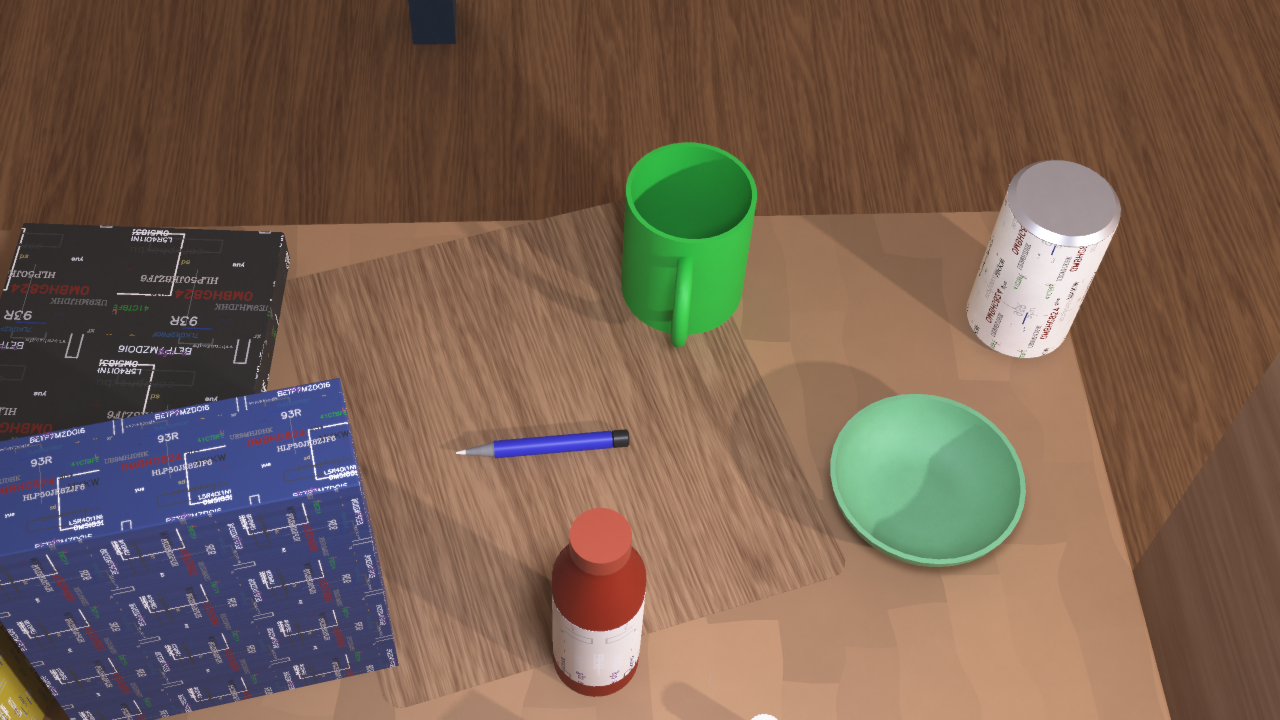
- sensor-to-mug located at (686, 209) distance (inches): 39.5
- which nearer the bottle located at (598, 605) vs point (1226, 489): bottle located at (598, 605)
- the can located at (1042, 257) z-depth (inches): 35.5
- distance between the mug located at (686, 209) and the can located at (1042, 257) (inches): 9.1
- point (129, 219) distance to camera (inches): 87.2
